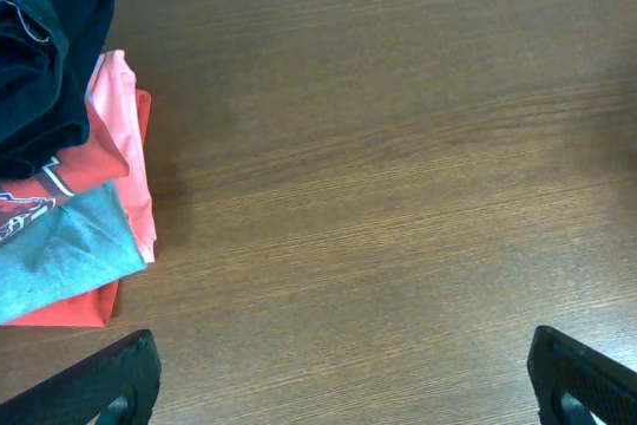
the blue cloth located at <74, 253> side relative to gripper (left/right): left
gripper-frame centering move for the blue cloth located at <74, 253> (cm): 19.5 left, 7.4 down
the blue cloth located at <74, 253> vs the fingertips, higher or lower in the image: higher
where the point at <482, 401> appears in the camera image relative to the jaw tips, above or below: below
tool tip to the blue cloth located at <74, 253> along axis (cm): 16.1
